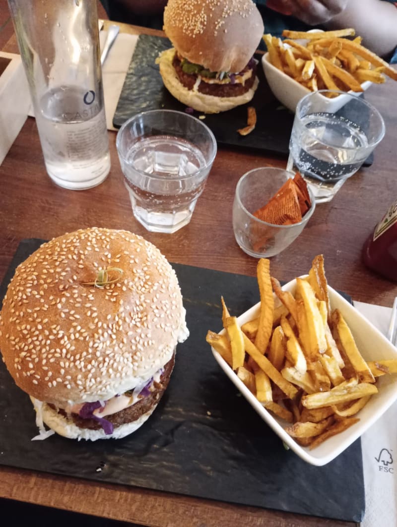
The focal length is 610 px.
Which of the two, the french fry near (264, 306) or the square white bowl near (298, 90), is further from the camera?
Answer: square white bowl
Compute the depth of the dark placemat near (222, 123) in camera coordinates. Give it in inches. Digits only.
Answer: 24.7
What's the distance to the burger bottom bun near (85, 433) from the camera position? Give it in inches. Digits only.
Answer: 17.2
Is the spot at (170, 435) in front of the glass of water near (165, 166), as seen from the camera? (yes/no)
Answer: Yes
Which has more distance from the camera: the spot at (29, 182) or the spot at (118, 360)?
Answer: spot at (29, 182)
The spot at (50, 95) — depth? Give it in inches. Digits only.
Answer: 20.2
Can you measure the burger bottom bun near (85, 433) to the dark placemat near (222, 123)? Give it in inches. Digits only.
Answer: 13.6
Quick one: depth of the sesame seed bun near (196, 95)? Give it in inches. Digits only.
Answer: 24.4
